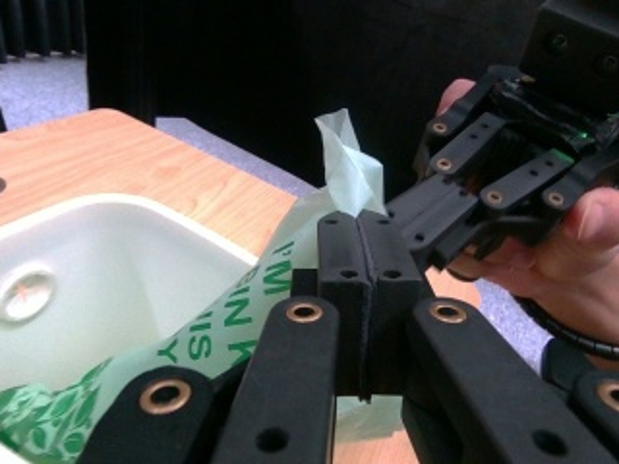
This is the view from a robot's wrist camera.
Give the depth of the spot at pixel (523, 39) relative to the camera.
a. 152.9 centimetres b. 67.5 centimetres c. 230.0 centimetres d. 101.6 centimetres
d
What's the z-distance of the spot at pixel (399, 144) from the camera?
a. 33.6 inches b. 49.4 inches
b
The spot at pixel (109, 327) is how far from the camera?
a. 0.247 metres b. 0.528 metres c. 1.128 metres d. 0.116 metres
a
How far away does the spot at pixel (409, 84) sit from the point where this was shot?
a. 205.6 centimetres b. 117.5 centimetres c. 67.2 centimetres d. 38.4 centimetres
b
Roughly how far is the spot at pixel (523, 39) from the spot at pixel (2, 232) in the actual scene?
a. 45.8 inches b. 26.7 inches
a
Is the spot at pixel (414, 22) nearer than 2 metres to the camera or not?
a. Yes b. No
a
